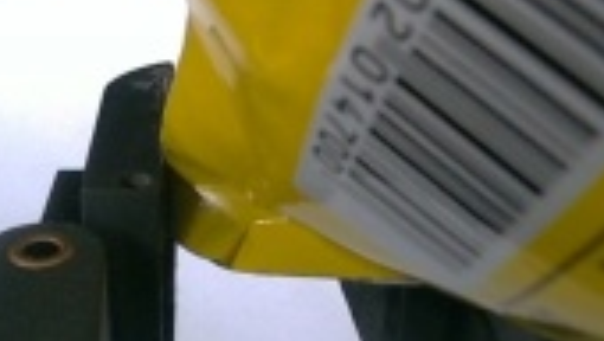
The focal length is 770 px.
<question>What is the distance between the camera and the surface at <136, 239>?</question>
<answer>8 centimeters</answer>
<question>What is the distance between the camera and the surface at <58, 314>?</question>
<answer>7 centimeters</answer>
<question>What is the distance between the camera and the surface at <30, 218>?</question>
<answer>28 centimeters</answer>
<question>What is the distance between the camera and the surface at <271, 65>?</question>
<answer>6 centimeters</answer>
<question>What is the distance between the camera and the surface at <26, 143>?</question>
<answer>30 centimeters</answer>
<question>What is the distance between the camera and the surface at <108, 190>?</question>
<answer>8 centimeters</answer>
